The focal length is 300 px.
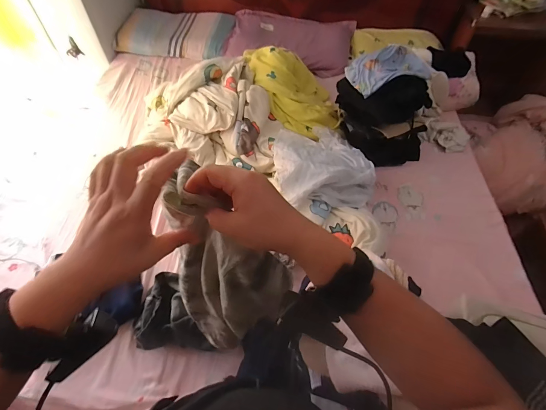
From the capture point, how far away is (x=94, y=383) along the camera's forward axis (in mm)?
742

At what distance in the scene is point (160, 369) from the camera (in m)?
0.758

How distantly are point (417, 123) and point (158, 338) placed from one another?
113.8cm

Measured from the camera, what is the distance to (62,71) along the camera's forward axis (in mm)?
1763

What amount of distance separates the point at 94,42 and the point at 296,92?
1109 mm

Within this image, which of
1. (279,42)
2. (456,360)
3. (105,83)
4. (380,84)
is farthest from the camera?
(279,42)

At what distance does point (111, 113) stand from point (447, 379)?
60.33 inches

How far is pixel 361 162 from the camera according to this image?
1.026 metres

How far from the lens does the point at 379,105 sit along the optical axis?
1100 mm

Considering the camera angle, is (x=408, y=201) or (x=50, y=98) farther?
(x=50, y=98)

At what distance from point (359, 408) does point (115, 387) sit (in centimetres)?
58.9

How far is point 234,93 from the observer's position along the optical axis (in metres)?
1.163

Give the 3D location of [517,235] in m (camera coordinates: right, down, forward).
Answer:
(1.240, 0.156, 1.504)

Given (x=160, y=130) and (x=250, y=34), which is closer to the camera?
(x=160, y=130)

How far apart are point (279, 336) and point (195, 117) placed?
844 mm

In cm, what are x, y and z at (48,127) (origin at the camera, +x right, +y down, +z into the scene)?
(-139.0, -47.6, 183.3)

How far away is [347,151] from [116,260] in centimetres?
90.3

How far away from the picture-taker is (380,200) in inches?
44.04

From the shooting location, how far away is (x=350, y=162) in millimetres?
1034

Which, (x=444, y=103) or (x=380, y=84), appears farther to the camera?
(x=444, y=103)

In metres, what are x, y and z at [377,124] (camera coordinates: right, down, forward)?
(0.400, -0.308, 1.139)

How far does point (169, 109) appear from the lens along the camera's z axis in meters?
1.194

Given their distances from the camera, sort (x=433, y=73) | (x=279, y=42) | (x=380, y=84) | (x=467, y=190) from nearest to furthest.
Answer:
1. (x=380, y=84)
2. (x=467, y=190)
3. (x=433, y=73)
4. (x=279, y=42)
